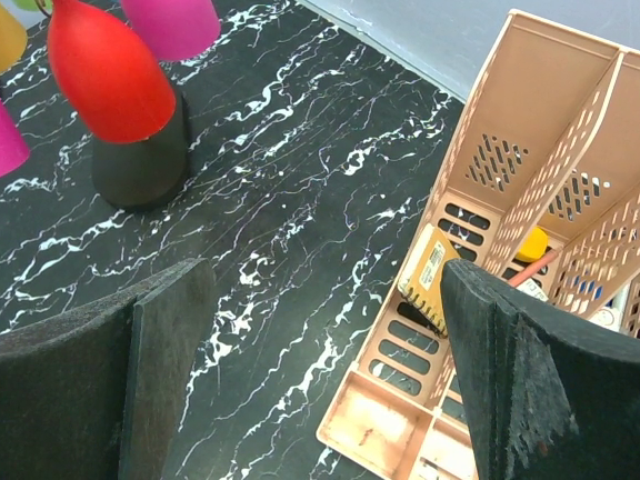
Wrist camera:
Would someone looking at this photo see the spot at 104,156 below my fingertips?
Nope.
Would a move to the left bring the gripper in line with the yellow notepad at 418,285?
Nope.
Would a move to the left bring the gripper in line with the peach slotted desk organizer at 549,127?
Nope.
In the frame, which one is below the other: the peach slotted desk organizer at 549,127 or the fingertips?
The fingertips.
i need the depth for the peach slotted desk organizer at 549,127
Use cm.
Approx. 38.6 cm.
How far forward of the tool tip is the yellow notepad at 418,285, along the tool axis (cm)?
Approx. 13.7 cm.
